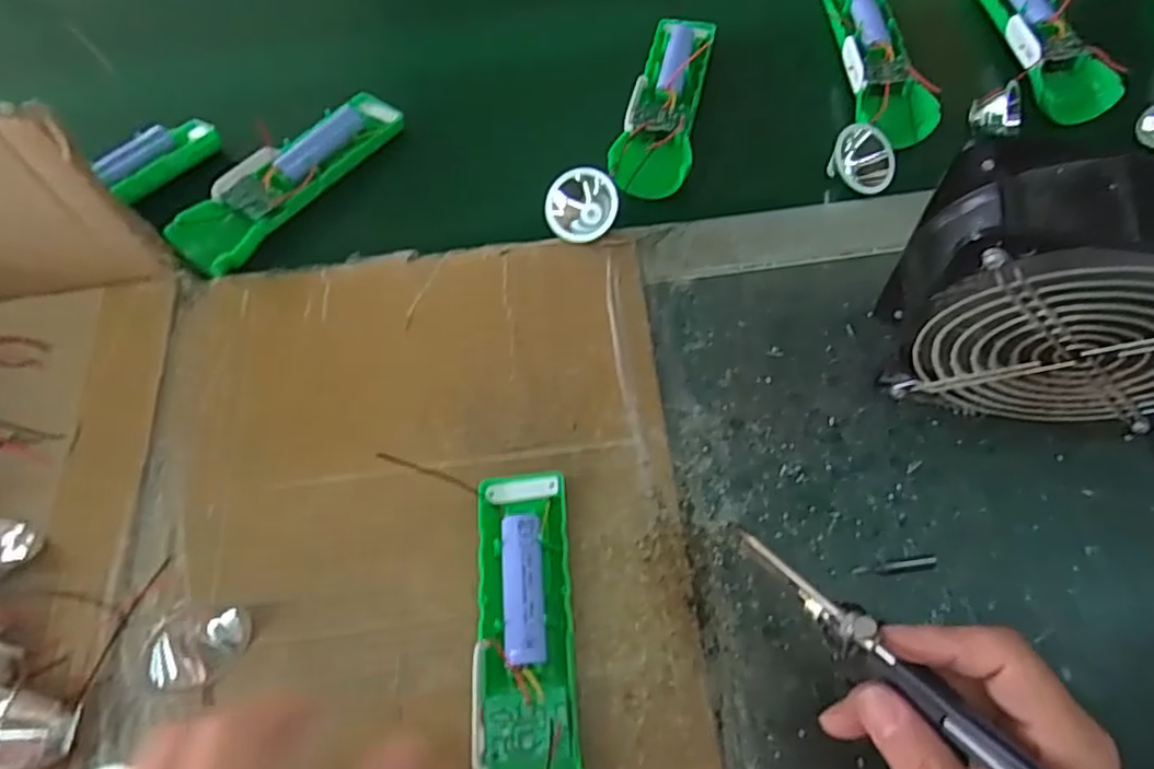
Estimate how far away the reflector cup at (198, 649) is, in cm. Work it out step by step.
Edge pixels: (144, 646), (248, 646)
Actual size: about 4.7 cm
Apparent size = 248 - 144 = 104 px
Focal length: about 720 px
Distance from the camera = focal length * actual size / apparent size = 720 * 4.7 / 104 = 32.5 cm
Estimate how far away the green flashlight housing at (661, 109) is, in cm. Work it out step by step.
Edge pixels: (675, 19), (642, 199)
Actual size: about 12.0 cm
Apparent size = sqrt((675 - 642)^2 + (199 - 19)^2) = 183 px
Distance from the camera = focal length * actual size / apparent size = 720 * 12.0 / 183 = 47.2 cm
